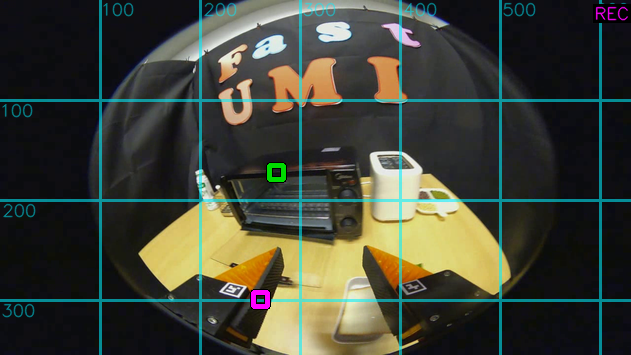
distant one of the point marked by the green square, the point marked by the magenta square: The point marked by the green square
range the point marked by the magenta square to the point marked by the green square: 0.26 meters
